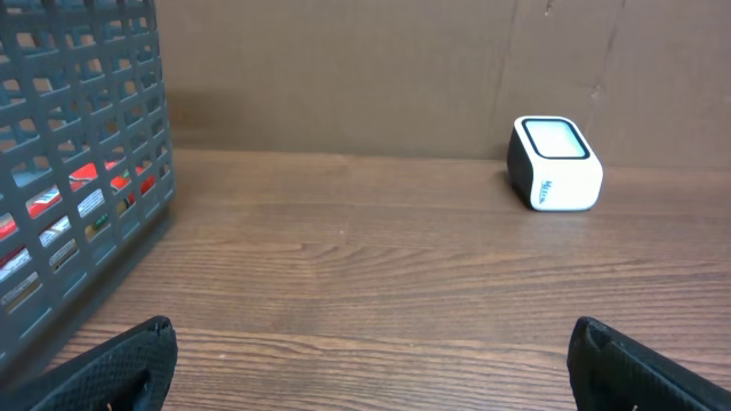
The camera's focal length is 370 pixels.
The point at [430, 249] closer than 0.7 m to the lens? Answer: Yes.
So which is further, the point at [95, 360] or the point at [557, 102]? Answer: The point at [557, 102] is further away.
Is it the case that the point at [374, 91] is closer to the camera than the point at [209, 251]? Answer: No.
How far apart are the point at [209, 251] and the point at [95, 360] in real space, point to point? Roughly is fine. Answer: approx 0.34 m
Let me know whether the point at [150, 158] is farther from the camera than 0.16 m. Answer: Yes.
